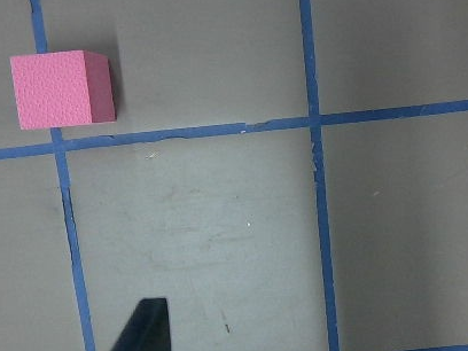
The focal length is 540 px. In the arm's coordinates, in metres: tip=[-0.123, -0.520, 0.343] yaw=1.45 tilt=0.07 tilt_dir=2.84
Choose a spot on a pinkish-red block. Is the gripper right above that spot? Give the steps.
Pinkish-red block: pixel (61, 86)
Going straight down, the gripper lands at: (307, 168)
Gap right in the image ≈ -0.199 m
Gap up in the image ≈ 0.077 m
Image right, in the arm's axes = (cos(yaw), sin(yaw)) = (cos(1.45), sin(1.45)) = (0.121, 0.993)
Image up, in the arm's axes = (-sin(yaw), cos(yaw)) = (-0.993, 0.121)
Move = gap right * image right + gap up * image up = -0.199 * (0.121, 0.993) + 0.077 * (-0.993, 0.121) = (-0.101, -0.188) m
New position = tip + move = (-0.123, -0.520) + (-0.101, -0.188) = (-0.224, -0.708) m
Distance to move = sqrt((-0.101)^2 + (-0.188)^2) = 0.213 m
Lined up (within 0.02 m)? 0.213 >= 0.02, so no
